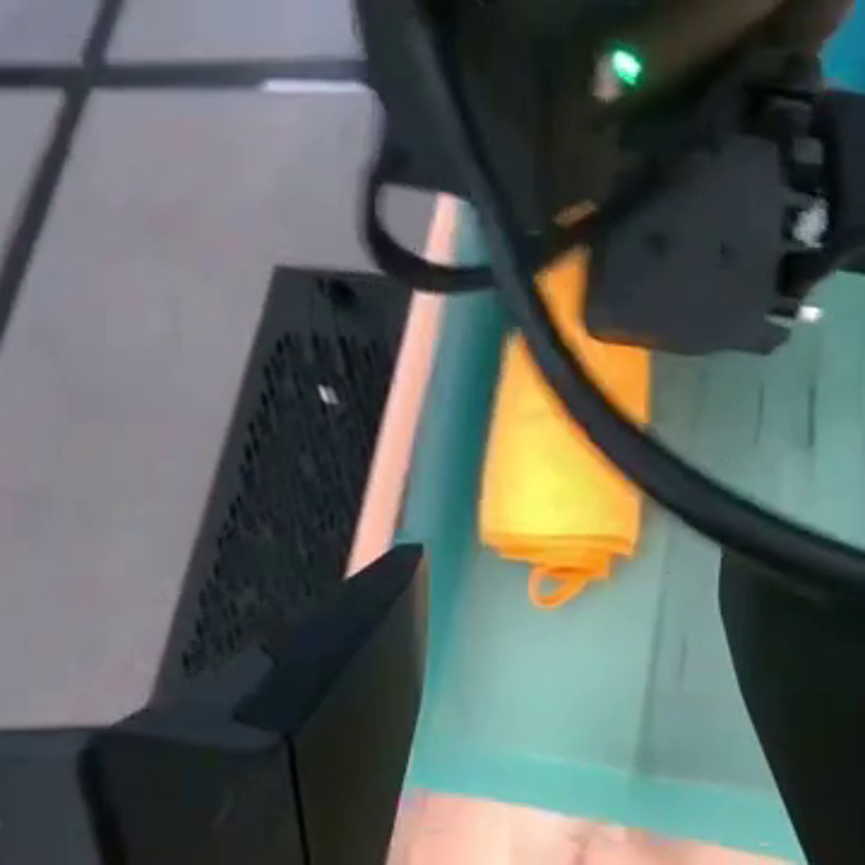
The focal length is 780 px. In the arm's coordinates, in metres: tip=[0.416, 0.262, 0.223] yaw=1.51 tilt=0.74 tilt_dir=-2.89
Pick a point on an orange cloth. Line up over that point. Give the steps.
Orange cloth: pixel (556, 496)
Going straight down, the gripper lands at: (677, 670)
Error right in the picture ≈ -0.039 m
Error up in the picture ≈ 0.064 m
Picture right, in the arm's axes = (cos(yaw), sin(yaw)) = (cos(1.51), sin(1.51)) = (0.061, 0.998)
Picture up, in the arm's axes = (-sin(yaw), cos(yaw)) = (-0.998, 0.061)
Move = error right * picture right + error up * picture up = -0.039 * (0.061, 0.998) + 0.064 * (-0.998, 0.061) = (-0.066, -0.035) m
Target = tip + move = (0.416, 0.262) + (-0.066, -0.035) = (0.350, 0.227) m
Length of the move = sqrt((-0.066)^2 + (-0.035)^2) = 0.075 m
Lined up already (within 0.02 m)? 0.075 >= 0.02, so no
